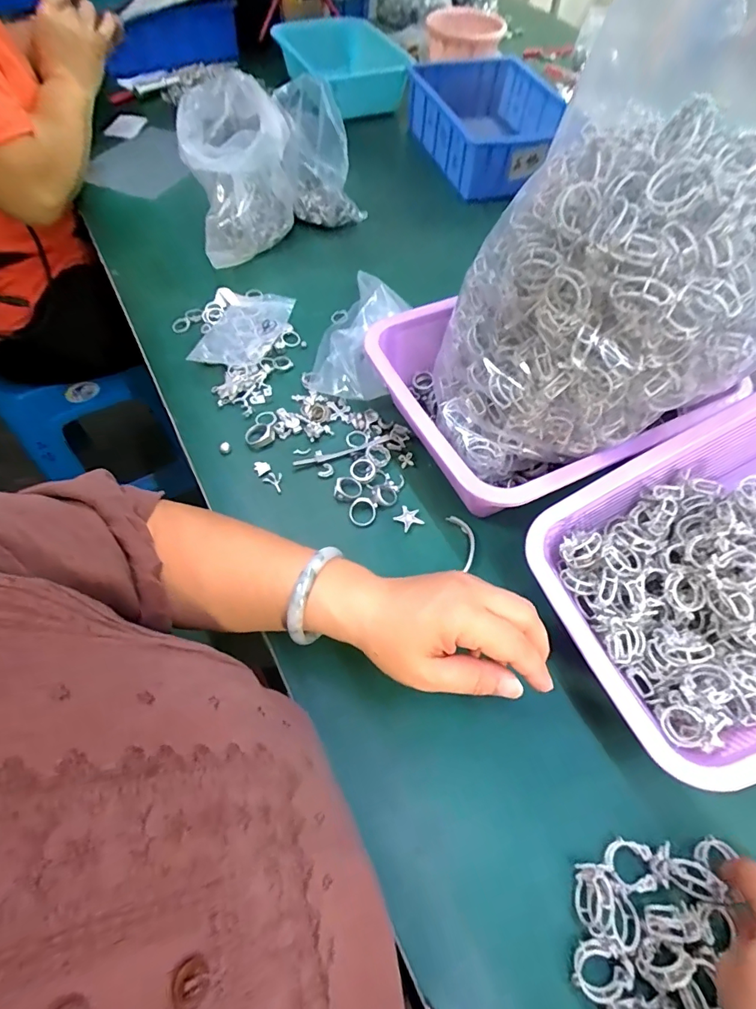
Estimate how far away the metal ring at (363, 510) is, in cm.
41.9
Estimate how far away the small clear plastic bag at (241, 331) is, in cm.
51.9
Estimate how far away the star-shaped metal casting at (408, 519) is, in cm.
41.9
